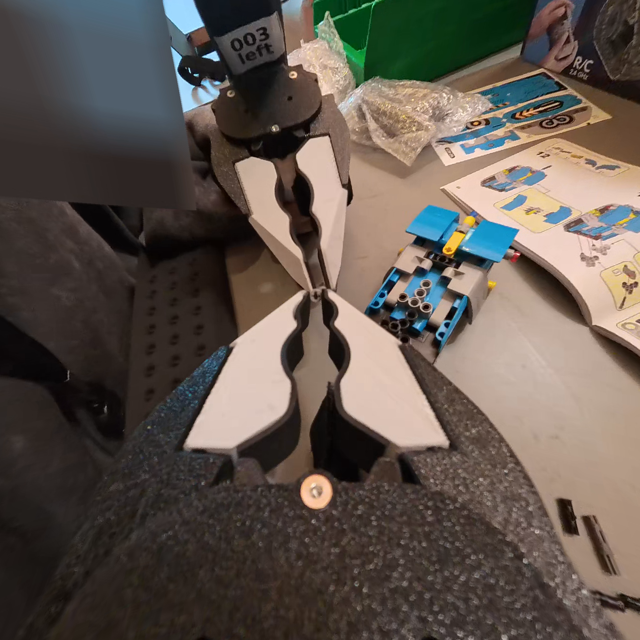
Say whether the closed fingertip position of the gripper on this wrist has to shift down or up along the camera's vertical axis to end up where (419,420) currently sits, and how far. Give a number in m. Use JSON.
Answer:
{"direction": "down", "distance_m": 0.041}

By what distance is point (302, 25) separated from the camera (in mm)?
604

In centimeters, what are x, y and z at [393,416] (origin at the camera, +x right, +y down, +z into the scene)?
(1.9, 2.5, 7.0)

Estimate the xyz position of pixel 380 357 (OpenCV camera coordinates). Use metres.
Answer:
(0.020, 0.012, 0.090)

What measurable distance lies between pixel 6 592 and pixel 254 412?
0.555 feet

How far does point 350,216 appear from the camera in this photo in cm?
29.2

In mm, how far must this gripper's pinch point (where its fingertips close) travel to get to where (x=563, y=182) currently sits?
262

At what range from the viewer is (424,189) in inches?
11.33

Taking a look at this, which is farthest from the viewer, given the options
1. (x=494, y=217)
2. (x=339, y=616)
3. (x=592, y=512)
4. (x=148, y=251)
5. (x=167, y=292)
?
(x=148, y=251)

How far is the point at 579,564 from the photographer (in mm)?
138

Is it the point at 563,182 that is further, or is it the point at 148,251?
the point at 148,251

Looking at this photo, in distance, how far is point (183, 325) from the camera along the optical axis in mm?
242

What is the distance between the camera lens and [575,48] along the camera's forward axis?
0.303m

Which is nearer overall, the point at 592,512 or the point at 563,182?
the point at 592,512

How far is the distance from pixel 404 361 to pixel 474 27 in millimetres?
498

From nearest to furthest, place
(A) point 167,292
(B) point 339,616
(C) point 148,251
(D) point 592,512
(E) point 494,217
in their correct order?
1. (B) point 339,616
2. (D) point 592,512
3. (E) point 494,217
4. (A) point 167,292
5. (C) point 148,251

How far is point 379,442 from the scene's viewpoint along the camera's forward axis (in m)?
0.065

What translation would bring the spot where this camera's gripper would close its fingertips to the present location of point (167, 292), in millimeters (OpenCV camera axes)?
(-150, -12, 114)

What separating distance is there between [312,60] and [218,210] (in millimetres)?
283

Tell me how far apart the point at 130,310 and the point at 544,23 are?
0.569m

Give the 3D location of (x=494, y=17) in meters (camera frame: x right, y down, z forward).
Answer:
(0.224, -0.388, 0.345)

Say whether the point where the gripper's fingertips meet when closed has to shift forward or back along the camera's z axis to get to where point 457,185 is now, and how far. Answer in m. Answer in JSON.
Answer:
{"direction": "forward", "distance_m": 0.125}

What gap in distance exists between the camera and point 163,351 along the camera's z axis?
233 millimetres

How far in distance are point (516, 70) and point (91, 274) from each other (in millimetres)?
545

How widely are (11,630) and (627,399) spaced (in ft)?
1.129

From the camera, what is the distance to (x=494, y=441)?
6.4cm

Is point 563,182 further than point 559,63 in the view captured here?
No
